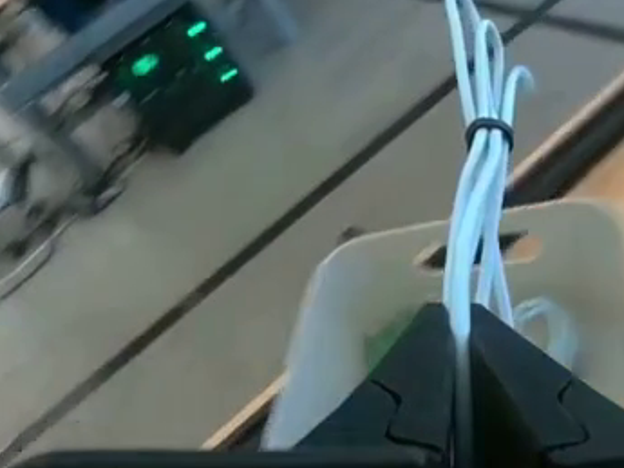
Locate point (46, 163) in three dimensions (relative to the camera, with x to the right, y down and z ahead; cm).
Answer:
(-136.1, -36.7, 327.4)

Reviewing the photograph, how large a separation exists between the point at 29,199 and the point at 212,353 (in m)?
1.85

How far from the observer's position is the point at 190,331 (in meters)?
1.91

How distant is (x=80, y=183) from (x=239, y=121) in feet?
2.75

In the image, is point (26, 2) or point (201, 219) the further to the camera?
point (26, 2)

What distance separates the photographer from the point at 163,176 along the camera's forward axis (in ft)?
9.03

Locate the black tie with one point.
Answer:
(489, 131)

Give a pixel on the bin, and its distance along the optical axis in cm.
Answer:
[579,264], 24.8 cm

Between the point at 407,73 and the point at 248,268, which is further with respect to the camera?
the point at 407,73

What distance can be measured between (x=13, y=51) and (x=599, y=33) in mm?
2485

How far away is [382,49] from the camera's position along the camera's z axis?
8.353 ft

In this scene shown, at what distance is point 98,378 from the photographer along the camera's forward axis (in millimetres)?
1993

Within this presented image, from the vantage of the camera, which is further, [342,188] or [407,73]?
[407,73]

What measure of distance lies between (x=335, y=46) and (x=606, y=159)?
2.60 meters

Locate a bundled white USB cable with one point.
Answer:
[478, 174]

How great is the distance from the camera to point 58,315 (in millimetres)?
2388

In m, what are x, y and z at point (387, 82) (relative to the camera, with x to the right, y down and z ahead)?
(0.309, -0.611, 2.341)

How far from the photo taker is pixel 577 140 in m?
0.35

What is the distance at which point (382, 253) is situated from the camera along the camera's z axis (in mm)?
277

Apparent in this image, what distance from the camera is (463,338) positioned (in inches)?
3.48
